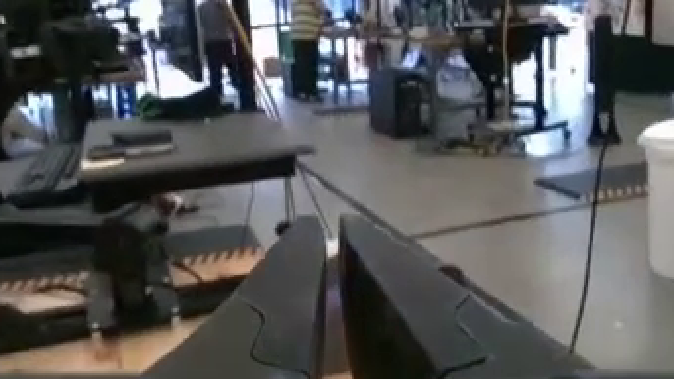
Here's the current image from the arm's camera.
**Question:** Of point (252,297) and point (36,362), which is a longer way from the camera?
A: point (252,297)
B: point (36,362)
**Answer:** B

**Question:** Of point (637,370) and point (557,220), which is a longer way from the camera?
A: point (557,220)
B: point (637,370)
**Answer:** A

**Question:** Of point (649,260) and point (606,328), which is a longer way from the camera?
A: point (606,328)
B: point (649,260)
**Answer:** B

**Question:** How far back from the lens is point (496,193)?
A: 19.01 m
B: 8.87 m
C: 4.14 m
D: 1.93 m
**Answer:** C

**Question:** Please determine how far apart point (36,362) and point (496,193) are.
A: 5.80 m
B: 3.62 m
C: 2.26 m
**Answer:** B

**Question:** Next, the distance between point (637,370) and point (252,297).
A: 4.71 m
B: 2.50 m
**Answer:** B

